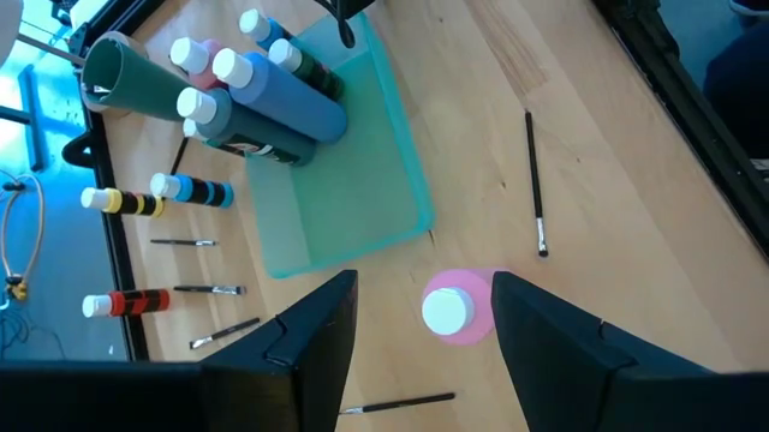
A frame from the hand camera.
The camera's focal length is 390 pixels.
Prompt: After mirroring the image top-to-bottom, on which side of the gripper, right or left, would the pink bottle located at [194, 54] sit?
Response: left

Prompt: Should a person facing the camera turn right to look at the purple bottle located at [268, 90]?
Response: yes

Prompt: If the right side of the image is trimmed away right up to the gripper, is the purple bottle located at [268, 90] removed?
Response: no

Prompt: Counting everything to the gripper's right as seen by the camera, is the pink bottle located at [194, 54] one of the things counted?
Response: no

